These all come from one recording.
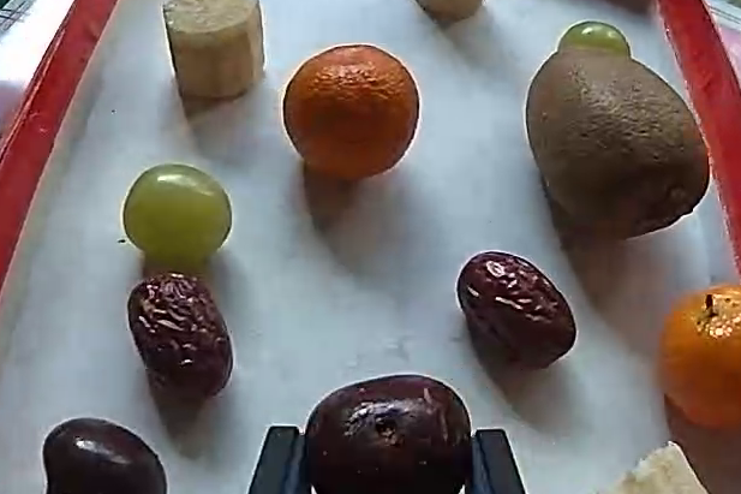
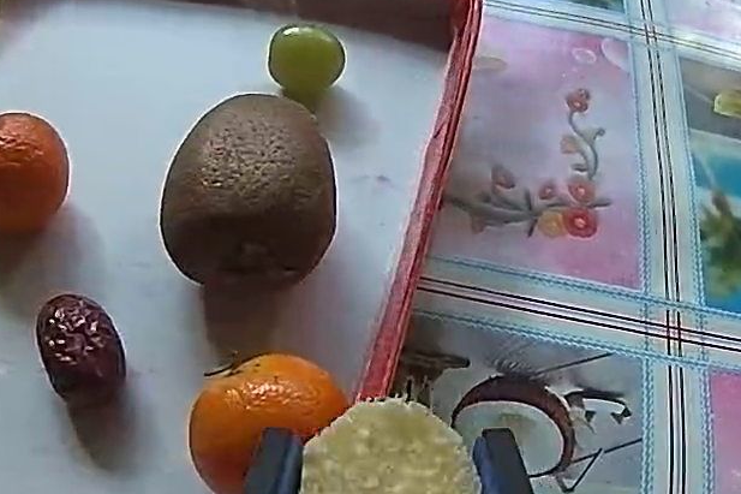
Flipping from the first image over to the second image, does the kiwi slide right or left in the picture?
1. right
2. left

2

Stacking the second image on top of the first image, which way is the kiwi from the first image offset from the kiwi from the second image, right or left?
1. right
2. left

1

